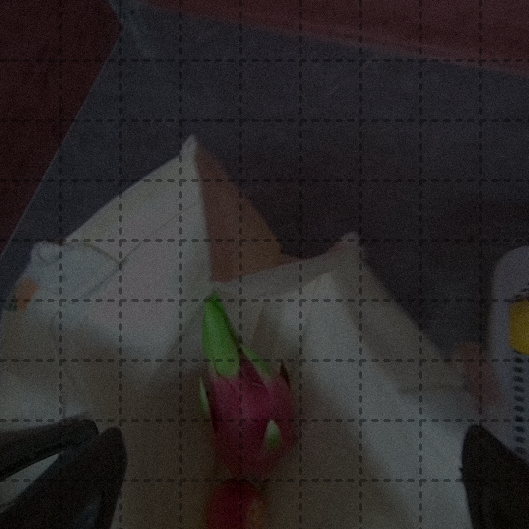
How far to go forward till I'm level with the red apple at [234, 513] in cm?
That'd be 12 centimeters.
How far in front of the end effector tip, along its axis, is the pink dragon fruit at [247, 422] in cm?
Close to 15 centimeters.
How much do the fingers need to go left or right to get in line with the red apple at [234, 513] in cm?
My estimate is 5 centimeters left.
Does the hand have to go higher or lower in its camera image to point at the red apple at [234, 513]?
Direction: down.
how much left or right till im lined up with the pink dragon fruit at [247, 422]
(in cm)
Maybe 3 centimeters left.
